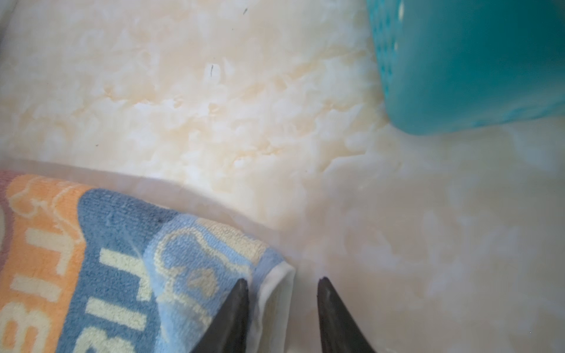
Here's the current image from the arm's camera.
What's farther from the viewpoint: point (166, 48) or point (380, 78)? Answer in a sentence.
I think point (166, 48).
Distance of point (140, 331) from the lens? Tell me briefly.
4.2 inches from the camera.
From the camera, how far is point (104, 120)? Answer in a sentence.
It's 5.8 inches away.
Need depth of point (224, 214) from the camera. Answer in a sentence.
The camera is 4.7 inches from point (224, 214).
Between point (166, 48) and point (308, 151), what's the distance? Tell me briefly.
~5.2 inches
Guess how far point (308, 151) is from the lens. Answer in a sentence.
It's 4.6 inches away.
